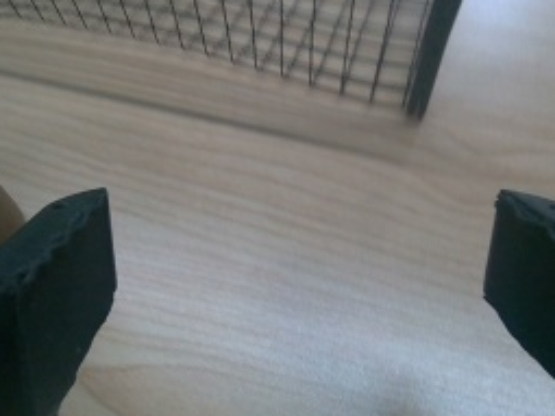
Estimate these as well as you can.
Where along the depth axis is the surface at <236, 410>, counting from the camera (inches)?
5.4
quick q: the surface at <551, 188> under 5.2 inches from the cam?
nope
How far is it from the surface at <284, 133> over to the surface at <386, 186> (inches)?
1.9
